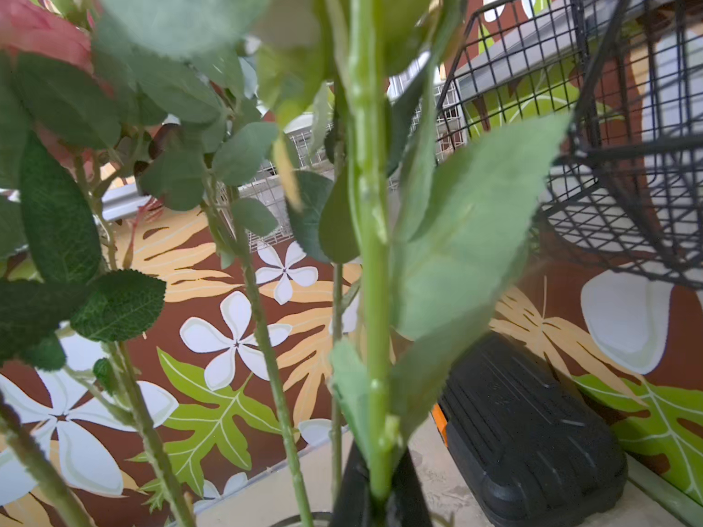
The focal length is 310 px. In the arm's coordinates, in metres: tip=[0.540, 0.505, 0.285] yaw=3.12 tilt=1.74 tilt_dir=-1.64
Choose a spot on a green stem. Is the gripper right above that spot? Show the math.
Green stem: at (241, 239)
Going straight down, the gripper lands at: (377, 448)
Offset right in the picture ≈ -0.058 m
Offset up in the picture ≈ 0.086 m
Picture right, in the arm's axes = (cos(yaw), sin(yaw)) = (cos(3.12), sin(3.12)) = (-1.000, 0.022)
Picture up, in the arm's axes = (-sin(yaw), cos(yaw)) = (-0.022, -1.000)
Move = offset right × picture right + offset up × picture up = -0.058 × (-1.000, 0.022) + 0.086 × (-0.022, -1.000) = (0.056, -0.087) m
Target = tip + move = (0.540, 0.505) + (0.056, -0.087) = (0.596, 0.418) m
Length of the move = √(0.056² + (-0.087)²) = 0.103 m
Lined up (within 0.02 m)? 0.103 ≥ 0.02, so no
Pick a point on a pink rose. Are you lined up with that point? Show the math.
Pink rose: at (33, 36)
Going straight down, the gripper lands at: (377, 448)
Offset right in the picture ≈ -0.106 m
Offset up in the picture ≈ 0.073 m
Picture right, in the arm's axes = (cos(yaw), sin(yaw)) = (cos(3.12), sin(3.12)) = (-1.000, 0.022)
Picture up, in the arm's axes = (-sin(yaw), cos(yaw)) = (-0.022, -1.000)
Move = offset right × picture right + offset up × picture up = -0.106 × (-1.000, 0.022) + 0.073 × (-0.022, -1.000) = (0.104, -0.075) m
Target = tip + move = (0.540, 0.505) + (0.104, -0.075) = (0.644, 0.430) m
Length of the move = √(0.104² + (-0.075)²) = 0.128 m
Lined up (within 0.02 m)? 0.128 ≥ 0.02, so no
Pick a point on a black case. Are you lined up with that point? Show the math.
Black case: at (538, 455)
Going straight down, the gripper lands at: (377, 448)
Offset right in the picture ≈ 0.100 m
Offset up in the picture ≈ 0.154 m (measured in the arm's xy plane; from this camera angle, the point appears below the landing spot)
Picture right, in the arm's axes = (cos(yaw), sin(yaw)) = (cos(3.12), sin(3.12)) = (-1.000, 0.022)
Picture up, in the arm's axes = (-sin(yaw), cos(yaw)) = (-0.022, -1.000)
Move = offset right × picture right + offset up × picture up = 0.100 × (-1.000, 0.022) + 0.154 × (-0.022, -1.000) = (-0.103, -0.152) m
Target = tip + move = (0.540, 0.505) + (-0.103, -0.152) = (0.437, 0.353) m
Length of the move = √((-0.103)² + (-0.152)²) = 0.184 m
Lined up (within 0.02 m)? 0.184 ≥ 0.02, so no
